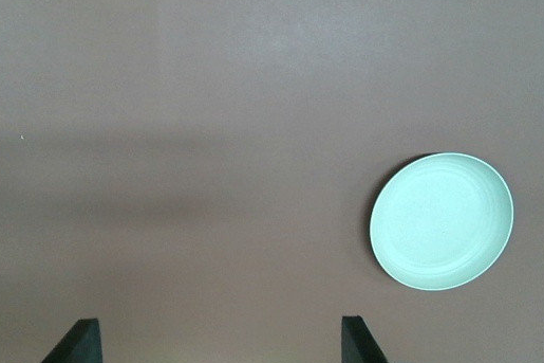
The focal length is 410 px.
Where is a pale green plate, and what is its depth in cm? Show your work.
Location: (442, 220)
Endpoints: (389, 273), (494, 169)
Apparent size = sqrt((494 - 389)^2 + (273 - 169)^2) = 148 px
Actual size: about 22.5 cm
Depth = focal length * actual size / apparent size = 410 * 22.5 / 148 = 62.3 cm
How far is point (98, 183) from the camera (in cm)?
62.2
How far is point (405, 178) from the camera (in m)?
0.622
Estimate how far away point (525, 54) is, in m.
0.584
